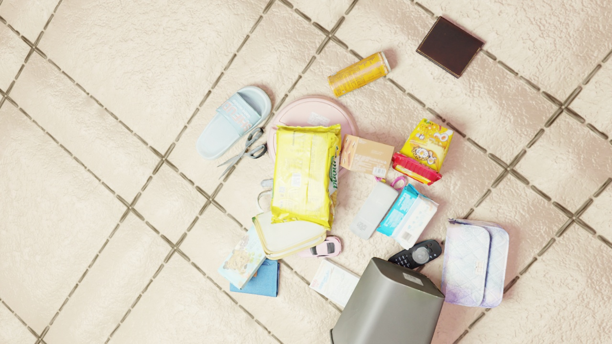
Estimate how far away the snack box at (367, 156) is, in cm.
102.2
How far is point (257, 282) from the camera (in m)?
1.134
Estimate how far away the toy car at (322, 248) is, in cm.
111.0
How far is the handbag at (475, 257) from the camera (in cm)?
100.5
